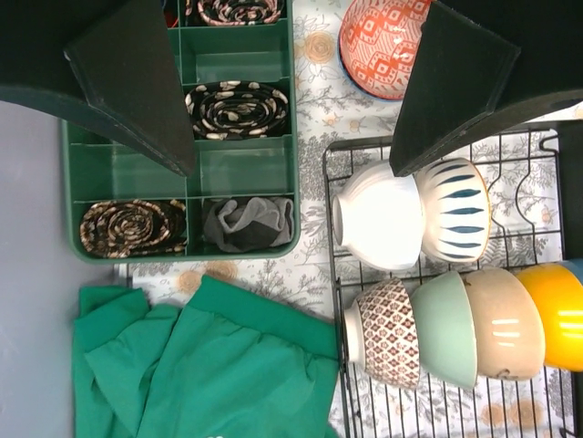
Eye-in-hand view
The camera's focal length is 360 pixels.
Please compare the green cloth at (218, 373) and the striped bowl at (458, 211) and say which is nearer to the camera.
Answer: striped bowl
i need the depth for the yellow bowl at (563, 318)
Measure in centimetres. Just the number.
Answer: 33.9
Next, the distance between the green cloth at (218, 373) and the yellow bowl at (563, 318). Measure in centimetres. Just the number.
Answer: 35.1
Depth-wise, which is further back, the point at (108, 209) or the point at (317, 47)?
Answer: point at (317, 47)
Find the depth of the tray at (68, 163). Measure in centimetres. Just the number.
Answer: 35.7
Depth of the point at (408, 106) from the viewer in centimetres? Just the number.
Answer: 12.8
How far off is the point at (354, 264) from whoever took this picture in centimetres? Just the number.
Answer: 44.5
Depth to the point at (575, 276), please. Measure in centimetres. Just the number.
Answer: 35.4
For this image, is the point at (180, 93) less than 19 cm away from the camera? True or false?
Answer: true
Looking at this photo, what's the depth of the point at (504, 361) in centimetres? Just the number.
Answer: 33.3
